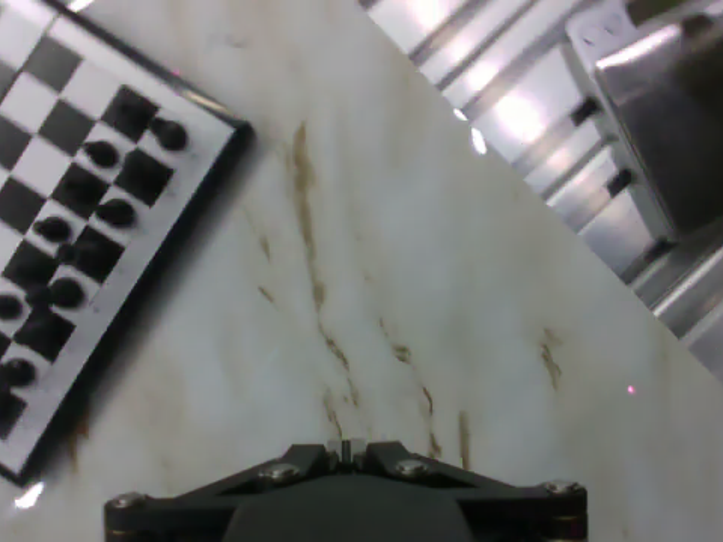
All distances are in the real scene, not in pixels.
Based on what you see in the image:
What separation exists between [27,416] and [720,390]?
1.155ft

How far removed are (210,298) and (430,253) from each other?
11.6 centimetres

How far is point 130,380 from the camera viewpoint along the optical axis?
0.352 m

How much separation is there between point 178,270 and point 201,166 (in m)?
0.055

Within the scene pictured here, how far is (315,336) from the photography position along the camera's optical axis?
13.85 inches

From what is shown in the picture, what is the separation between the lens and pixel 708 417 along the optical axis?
35.1 cm

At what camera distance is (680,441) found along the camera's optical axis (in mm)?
350

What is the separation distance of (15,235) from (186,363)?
10.6cm

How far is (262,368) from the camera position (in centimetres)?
35.2

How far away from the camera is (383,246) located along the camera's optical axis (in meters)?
0.351

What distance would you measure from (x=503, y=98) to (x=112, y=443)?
0.885 ft

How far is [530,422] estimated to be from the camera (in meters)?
0.350

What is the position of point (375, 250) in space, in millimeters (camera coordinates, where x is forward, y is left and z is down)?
(351, -7, -11)

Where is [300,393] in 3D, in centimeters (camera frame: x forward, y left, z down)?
(35.2, 3.2, 6.3)

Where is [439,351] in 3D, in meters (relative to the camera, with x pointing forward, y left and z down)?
(0.351, -0.040, 0.042)

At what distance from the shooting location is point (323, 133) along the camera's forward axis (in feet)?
1.152

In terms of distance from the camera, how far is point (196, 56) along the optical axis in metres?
0.351

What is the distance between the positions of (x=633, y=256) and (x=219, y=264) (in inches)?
8.45
